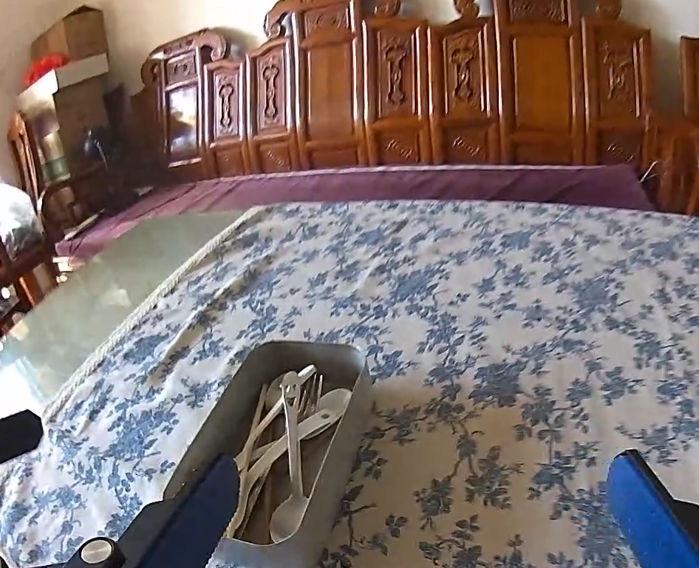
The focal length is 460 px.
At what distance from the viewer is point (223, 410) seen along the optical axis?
0.390m

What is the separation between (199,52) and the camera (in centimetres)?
166.3

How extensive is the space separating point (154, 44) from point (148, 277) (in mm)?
1556

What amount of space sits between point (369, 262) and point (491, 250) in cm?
18.0

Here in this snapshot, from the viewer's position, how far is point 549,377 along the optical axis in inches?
15.85

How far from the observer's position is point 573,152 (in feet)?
4.053

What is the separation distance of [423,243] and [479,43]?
940mm

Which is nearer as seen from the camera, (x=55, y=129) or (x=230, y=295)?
(x=230, y=295)

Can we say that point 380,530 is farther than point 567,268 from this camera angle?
No

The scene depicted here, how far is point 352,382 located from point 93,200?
180.4 centimetres

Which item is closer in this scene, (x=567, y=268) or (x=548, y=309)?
(x=548, y=309)

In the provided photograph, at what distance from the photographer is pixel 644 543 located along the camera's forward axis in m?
0.076

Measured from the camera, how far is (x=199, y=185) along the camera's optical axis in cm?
176.6

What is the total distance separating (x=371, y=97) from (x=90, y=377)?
4.087ft

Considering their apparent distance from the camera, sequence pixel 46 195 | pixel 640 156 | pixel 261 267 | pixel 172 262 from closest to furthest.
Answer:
pixel 261 267 → pixel 172 262 → pixel 640 156 → pixel 46 195

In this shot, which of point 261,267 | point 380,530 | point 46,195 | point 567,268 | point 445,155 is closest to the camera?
point 380,530

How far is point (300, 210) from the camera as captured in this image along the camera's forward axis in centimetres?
91.8

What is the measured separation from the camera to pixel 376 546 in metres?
0.294

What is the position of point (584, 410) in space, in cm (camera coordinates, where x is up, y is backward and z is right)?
(-11.2, -35.9, 20.9)

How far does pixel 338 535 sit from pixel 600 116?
1.343m

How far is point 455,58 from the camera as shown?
1302 millimetres

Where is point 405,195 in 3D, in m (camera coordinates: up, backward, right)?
(0.239, -1.201, 0.145)

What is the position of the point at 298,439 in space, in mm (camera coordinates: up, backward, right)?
(-130, -370, -46)
